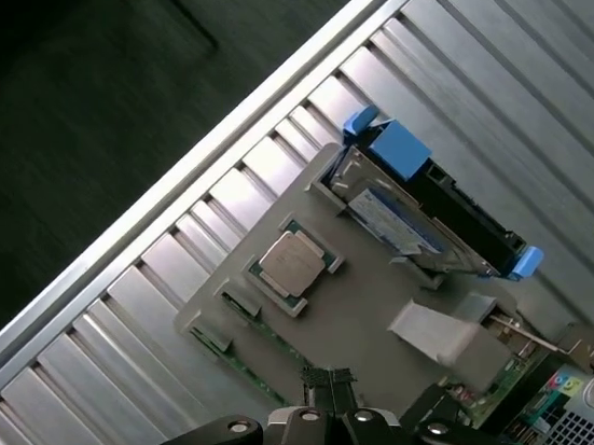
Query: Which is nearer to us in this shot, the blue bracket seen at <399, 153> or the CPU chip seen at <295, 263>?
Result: It looks like the blue bracket is nearer.
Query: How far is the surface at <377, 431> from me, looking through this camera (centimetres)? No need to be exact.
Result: Maybe 10cm.
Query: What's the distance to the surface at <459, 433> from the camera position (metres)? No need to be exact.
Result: I'd estimate 0.10m.
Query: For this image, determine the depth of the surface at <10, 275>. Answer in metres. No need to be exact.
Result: Estimated at 1.18m.
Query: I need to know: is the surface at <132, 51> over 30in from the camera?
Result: yes
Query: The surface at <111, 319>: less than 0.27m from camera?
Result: no
